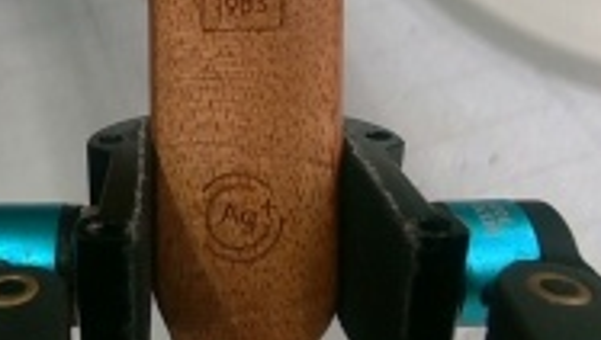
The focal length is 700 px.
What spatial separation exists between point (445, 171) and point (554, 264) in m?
0.139

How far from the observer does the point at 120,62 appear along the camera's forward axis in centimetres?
23.3

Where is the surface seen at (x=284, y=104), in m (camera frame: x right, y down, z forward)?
(-0.002, -0.008, 0.086)

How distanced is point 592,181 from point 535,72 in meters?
0.042

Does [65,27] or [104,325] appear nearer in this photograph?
[104,325]

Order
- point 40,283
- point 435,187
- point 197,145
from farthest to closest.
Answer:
point 435,187 → point 197,145 → point 40,283

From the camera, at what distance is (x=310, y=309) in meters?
0.088

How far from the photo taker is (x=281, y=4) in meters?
0.083

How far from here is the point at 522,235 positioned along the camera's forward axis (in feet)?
0.253

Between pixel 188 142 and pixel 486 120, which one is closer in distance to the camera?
pixel 188 142

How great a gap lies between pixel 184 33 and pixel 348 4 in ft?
0.586

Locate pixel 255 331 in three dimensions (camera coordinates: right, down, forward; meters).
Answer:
(-0.006, 0.019, 0.085)

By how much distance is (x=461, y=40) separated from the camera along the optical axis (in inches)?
9.56

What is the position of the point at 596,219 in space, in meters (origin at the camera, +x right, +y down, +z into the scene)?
(0.077, 0.013, 0.206)

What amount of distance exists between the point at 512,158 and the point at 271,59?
0.482ft

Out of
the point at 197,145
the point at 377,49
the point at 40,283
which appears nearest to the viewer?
the point at 40,283

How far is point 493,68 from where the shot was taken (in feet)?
0.773

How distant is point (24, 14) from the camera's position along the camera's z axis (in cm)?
24.6

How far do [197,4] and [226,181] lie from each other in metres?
0.022

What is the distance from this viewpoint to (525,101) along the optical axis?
0.750 feet

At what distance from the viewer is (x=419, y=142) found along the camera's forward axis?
0.218 metres

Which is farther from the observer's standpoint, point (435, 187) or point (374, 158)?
point (435, 187)
